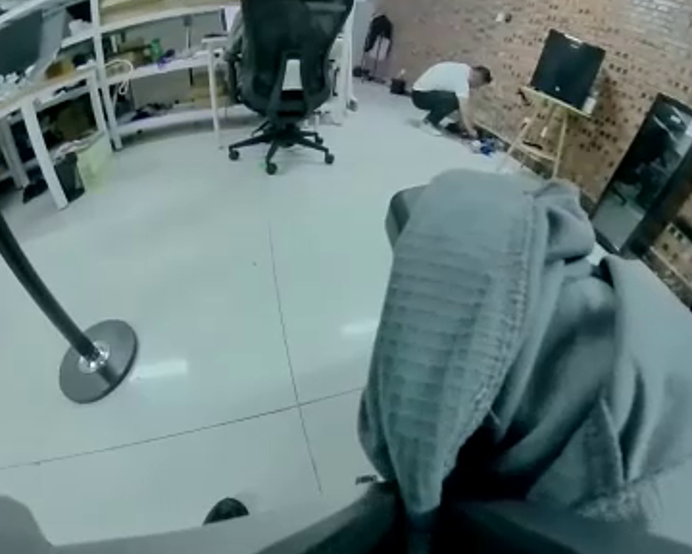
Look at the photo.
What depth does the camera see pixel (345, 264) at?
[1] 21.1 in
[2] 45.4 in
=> 2
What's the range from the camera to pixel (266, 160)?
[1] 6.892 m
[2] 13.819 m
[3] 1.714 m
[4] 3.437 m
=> 3
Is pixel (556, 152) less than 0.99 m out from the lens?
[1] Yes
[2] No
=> 2
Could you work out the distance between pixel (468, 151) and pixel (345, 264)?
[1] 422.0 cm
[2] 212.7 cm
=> 2
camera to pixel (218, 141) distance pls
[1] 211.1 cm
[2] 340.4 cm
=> 1
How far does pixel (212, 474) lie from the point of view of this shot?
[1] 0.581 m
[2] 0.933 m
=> 1
